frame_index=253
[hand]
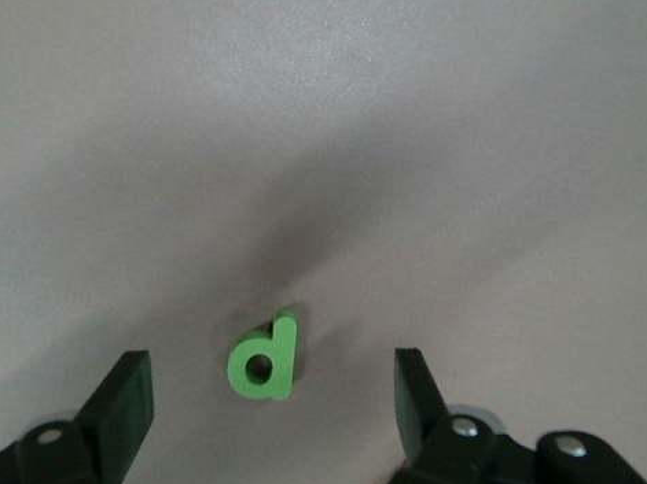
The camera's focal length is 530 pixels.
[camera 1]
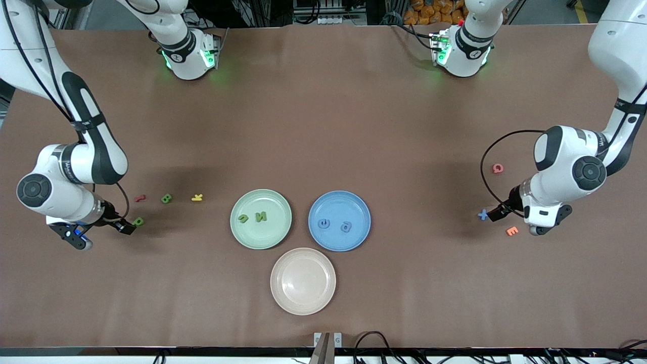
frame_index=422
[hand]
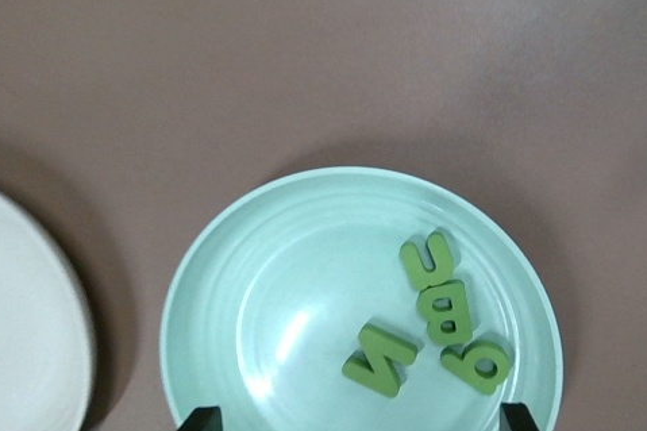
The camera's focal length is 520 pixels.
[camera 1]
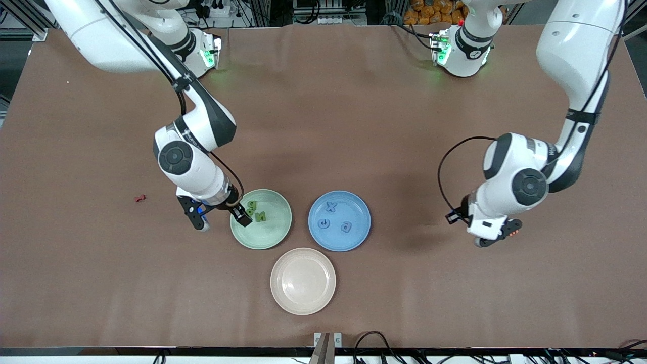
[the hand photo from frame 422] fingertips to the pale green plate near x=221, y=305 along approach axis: 11.3 cm
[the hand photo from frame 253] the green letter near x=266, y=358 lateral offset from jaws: Left 0.5 cm
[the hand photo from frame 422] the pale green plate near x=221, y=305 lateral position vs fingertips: Left 8.1 cm
